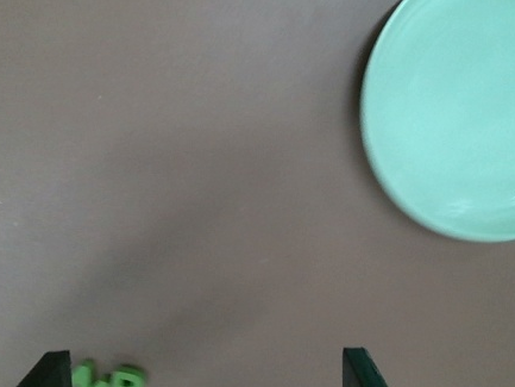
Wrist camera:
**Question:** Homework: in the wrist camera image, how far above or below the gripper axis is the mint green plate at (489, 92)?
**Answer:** Jog 11.0 centimetres up.

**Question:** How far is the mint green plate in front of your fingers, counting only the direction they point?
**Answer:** About 17.6 centimetres, forward only.

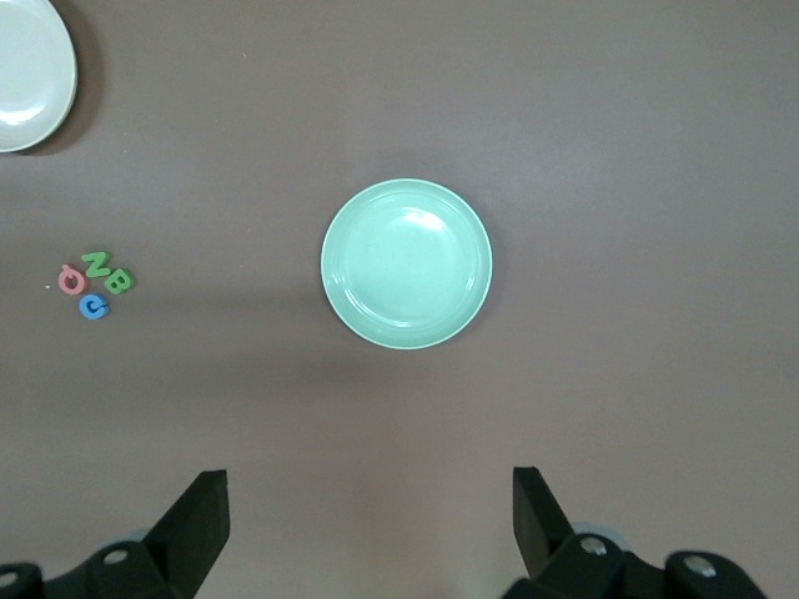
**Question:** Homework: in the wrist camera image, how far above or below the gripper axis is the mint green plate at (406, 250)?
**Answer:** Jog 7.2 centimetres up.

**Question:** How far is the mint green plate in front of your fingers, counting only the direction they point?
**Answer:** About 42.5 centimetres, forward only.

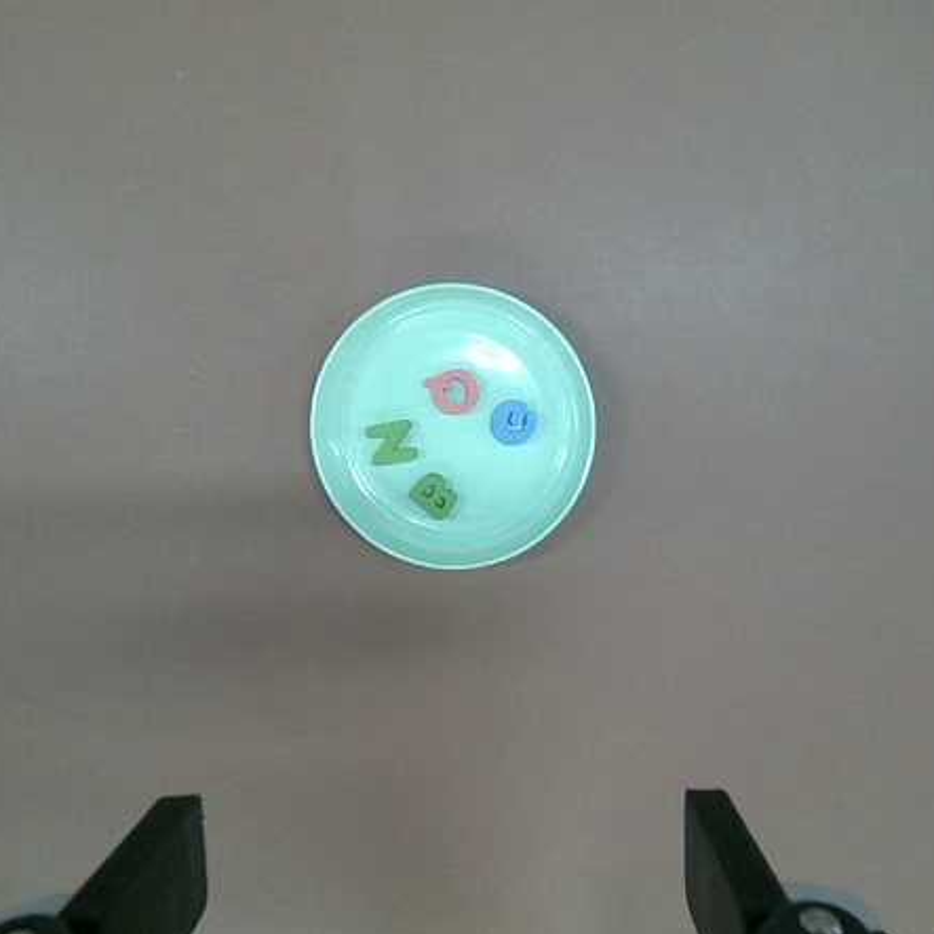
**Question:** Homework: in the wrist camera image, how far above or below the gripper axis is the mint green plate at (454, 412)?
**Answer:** Jog 8.0 centimetres up.

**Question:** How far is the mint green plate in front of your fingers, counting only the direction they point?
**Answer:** About 43.3 centimetres, forward only.

